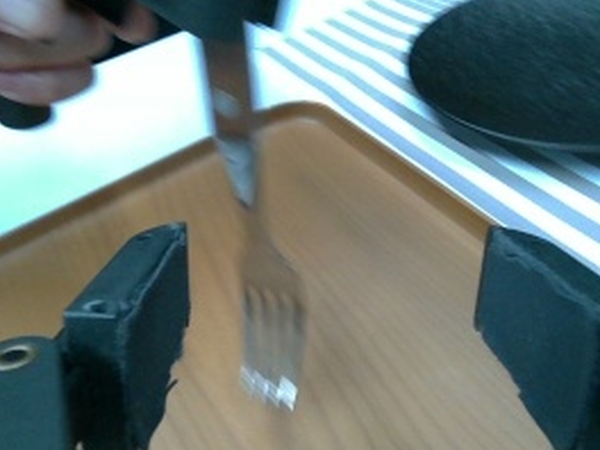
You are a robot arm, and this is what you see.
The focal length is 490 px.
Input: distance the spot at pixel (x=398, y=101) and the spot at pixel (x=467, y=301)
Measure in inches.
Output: ~6.6 inches.
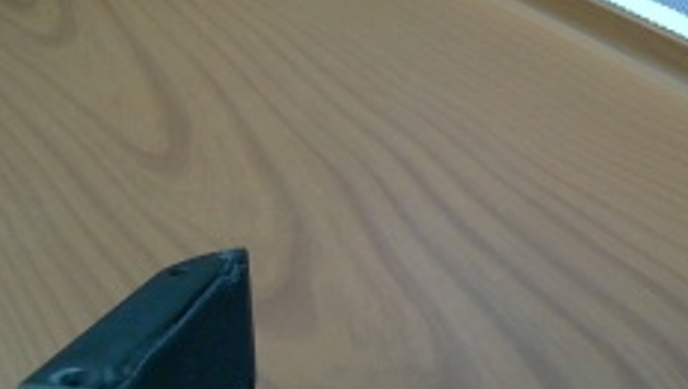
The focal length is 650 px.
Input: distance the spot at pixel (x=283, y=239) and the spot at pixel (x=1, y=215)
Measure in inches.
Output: ~3.5 inches.
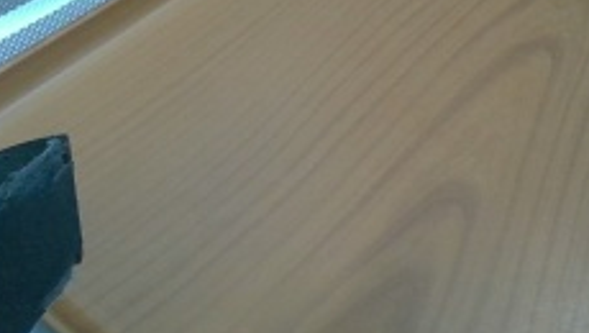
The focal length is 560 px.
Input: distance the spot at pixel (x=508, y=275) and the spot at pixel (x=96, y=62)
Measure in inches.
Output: ~6.1 inches.
